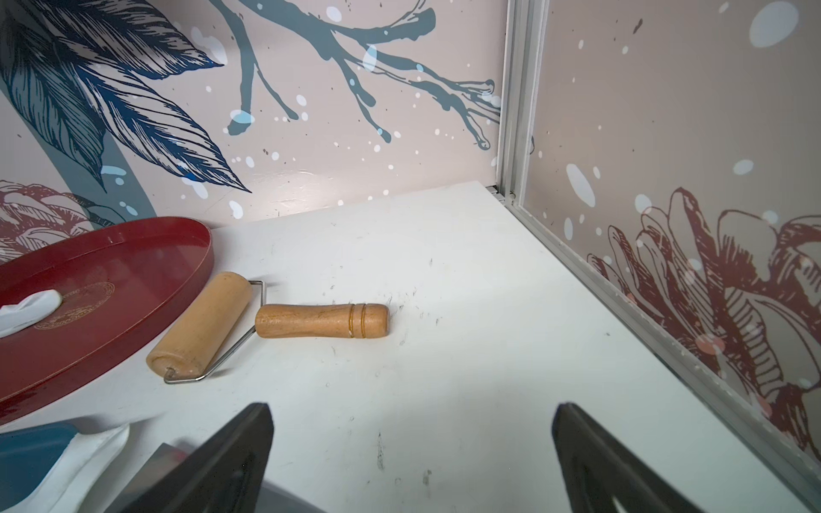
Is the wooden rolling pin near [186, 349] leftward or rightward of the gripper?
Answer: Left
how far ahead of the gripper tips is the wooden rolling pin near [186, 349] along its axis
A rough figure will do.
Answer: Approx. 4 in
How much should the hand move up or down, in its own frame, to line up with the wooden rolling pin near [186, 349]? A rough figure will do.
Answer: Down: 3 in
